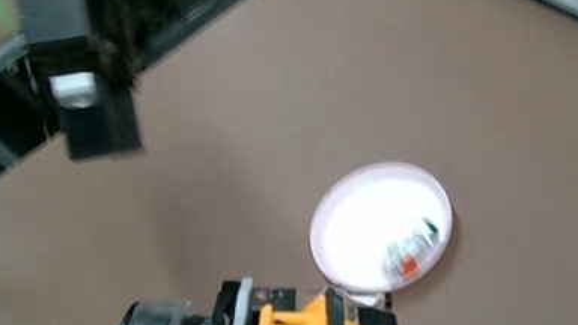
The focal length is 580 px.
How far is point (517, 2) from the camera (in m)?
0.923
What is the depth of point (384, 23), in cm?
102.5
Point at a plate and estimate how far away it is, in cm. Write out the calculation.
Pixel: (383, 221)
Edges: (310, 227), (450, 227)
Span in pixels = 450 - 310 = 140 px
Real span ≈ 18.3 cm
Depth = focal length · real span / span in pixels = 580 · 18.3 / 140 = 75.8 cm
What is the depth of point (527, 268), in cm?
64.4
